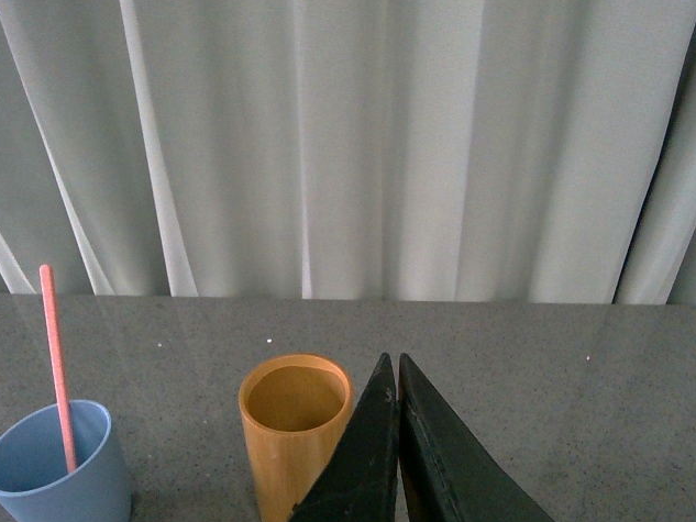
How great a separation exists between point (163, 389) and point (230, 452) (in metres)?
0.128

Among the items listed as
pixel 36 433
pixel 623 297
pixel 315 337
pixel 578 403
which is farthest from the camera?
pixel 623 297

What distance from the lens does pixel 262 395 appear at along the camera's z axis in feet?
1.087

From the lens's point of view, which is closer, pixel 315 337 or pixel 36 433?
pixel 36 433

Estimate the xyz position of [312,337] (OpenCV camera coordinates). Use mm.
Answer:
(-45, 100, 565)

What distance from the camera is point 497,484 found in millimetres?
62

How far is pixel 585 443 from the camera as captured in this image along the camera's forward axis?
1.373 feet

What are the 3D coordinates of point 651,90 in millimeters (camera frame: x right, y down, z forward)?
(338, -190, 487)

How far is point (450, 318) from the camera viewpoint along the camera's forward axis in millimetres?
597

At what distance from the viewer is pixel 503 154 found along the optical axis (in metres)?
0.529

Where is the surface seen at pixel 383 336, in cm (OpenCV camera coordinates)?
(4.5, 9.8, 56.5)

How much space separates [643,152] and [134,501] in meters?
0.658

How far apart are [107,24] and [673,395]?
75.9cm

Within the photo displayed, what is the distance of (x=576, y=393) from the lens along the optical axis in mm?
475

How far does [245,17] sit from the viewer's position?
0.491 m

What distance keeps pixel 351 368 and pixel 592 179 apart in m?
0.377

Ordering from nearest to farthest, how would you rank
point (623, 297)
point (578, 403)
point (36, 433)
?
1. point (36, 433)
2. point (578, 403)
3. point (623, 297)

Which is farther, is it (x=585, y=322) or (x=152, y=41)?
(x=585, y=322)

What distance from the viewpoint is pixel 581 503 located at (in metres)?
0.367

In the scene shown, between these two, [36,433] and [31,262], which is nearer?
[36,433]

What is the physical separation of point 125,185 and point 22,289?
0.260m

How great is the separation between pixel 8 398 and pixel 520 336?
61.0 cm

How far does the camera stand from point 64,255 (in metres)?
0.651
